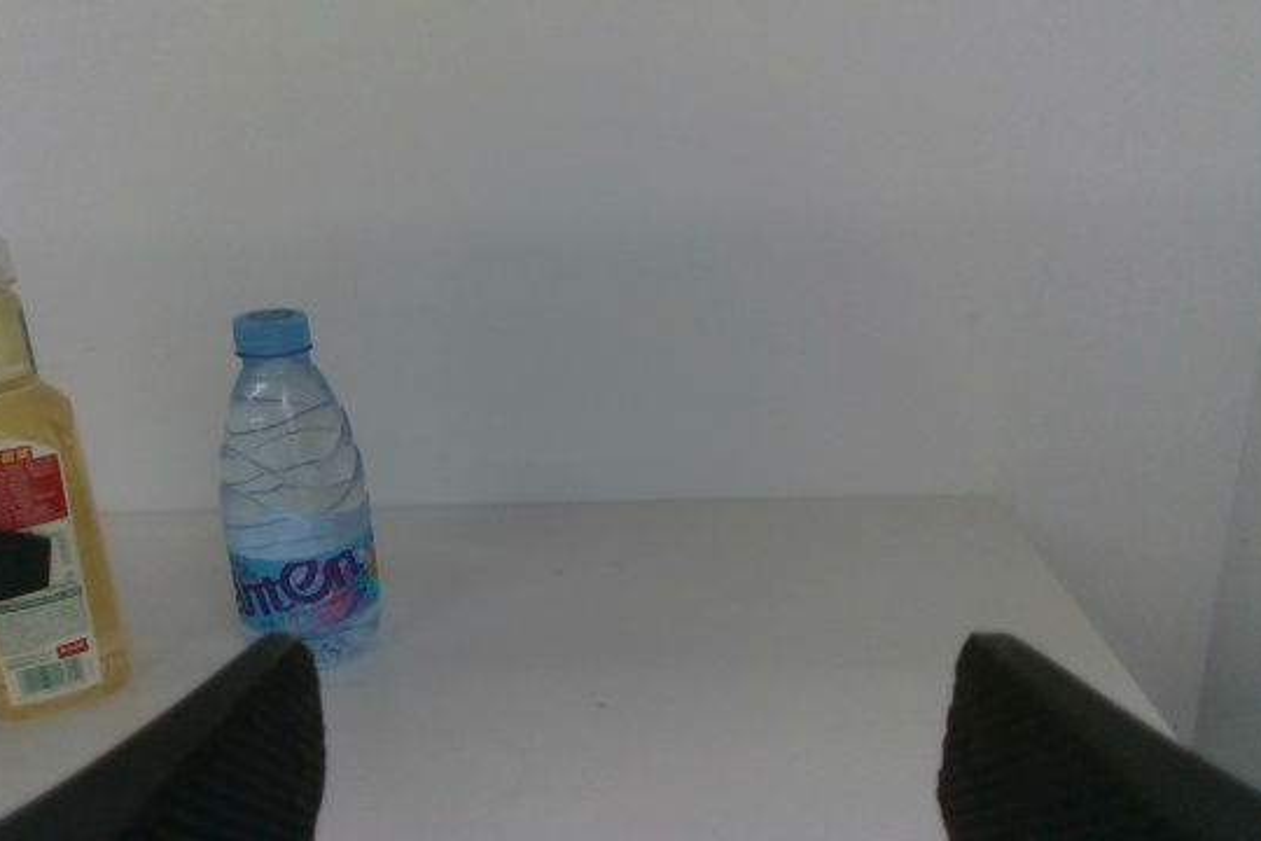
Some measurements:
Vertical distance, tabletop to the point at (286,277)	5.8 in
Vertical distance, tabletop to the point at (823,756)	0.0 in
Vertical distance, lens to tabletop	10.3 in
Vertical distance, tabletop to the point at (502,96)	9.7 in
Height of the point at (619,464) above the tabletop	1.0 in
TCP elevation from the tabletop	7.7 in
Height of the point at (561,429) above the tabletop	1.9 in
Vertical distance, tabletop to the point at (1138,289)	5.1 in
